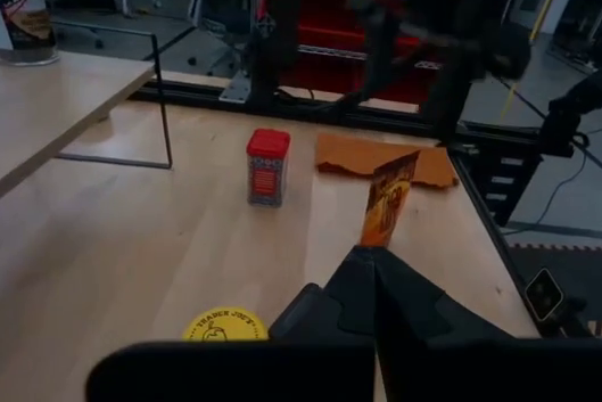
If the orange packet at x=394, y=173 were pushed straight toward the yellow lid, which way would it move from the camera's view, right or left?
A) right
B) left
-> B
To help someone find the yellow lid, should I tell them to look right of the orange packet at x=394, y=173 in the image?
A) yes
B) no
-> B
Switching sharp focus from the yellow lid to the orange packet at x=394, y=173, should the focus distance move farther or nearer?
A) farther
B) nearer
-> A
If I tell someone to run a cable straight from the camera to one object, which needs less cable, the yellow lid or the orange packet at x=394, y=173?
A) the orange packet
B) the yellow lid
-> B
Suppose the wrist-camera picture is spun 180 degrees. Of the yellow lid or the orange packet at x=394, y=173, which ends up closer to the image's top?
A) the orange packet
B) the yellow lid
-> B
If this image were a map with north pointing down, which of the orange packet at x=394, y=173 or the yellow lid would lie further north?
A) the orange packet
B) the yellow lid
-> B
